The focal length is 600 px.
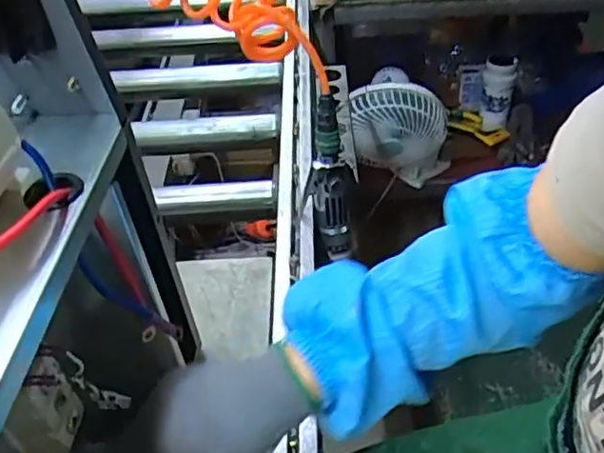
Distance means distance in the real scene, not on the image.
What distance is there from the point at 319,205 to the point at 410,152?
501mm

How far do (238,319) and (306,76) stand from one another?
1.437 feet

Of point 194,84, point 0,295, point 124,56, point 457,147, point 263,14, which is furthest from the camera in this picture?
point 457,147

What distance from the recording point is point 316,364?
0.382m

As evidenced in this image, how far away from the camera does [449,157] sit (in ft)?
4.105

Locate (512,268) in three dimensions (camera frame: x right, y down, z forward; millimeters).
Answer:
(132, 27, 374)

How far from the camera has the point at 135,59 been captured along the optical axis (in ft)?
3.525

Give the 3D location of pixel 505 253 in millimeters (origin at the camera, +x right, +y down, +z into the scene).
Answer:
(130, 17, 380)

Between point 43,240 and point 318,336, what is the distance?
16.9 centimetres

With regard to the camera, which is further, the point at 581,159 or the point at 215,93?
the point at 215,93

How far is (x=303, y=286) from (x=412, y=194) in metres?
0.904

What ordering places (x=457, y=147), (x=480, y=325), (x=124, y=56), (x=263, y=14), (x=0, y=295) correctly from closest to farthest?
(x=0, y=295) < (x=480, y=325) < (x=263, y=14) < (x=124, y=56) < (x=457, y=147)

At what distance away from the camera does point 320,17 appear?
102.4 centimetres

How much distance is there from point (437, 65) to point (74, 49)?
128.7 cm

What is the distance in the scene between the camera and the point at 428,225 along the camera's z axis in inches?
51.84

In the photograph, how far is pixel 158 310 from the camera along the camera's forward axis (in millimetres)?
421

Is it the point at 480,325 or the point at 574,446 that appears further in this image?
the point at 480,325

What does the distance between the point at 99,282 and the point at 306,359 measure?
13.9 centimetres

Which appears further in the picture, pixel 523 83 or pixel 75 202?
pixel 523 83

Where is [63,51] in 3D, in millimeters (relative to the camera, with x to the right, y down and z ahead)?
(-138, -101, 358)

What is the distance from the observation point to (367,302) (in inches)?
15.41

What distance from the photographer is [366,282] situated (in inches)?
15.59

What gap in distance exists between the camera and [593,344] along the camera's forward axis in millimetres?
289
